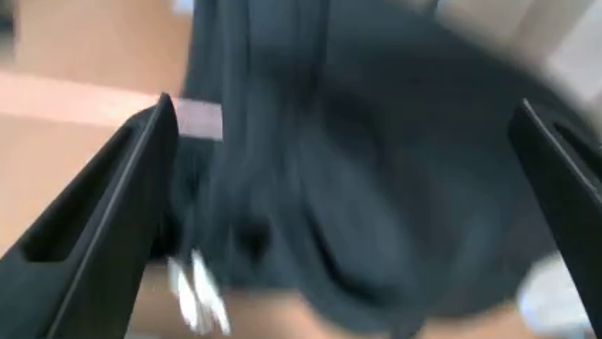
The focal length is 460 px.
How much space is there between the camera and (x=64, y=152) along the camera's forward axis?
1.371 metres

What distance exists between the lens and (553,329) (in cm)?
119.5

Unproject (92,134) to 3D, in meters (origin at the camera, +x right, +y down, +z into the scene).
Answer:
(-0.638, -0.110, 1.412)

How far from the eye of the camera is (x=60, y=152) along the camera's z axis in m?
1.369

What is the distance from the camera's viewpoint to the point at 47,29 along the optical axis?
5.373 ft

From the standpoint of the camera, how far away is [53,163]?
1.353 m

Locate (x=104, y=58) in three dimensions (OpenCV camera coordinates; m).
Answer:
(-0.690, -0.390, 1.594)

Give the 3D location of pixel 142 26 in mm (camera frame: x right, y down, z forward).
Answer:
(-587, -533, 1676)

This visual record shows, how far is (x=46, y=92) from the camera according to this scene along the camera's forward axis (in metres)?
1.463

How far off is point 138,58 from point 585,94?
1.394 metres

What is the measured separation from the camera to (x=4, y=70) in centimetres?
153.6

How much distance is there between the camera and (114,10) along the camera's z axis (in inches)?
67.07

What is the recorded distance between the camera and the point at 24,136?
54.38 inches
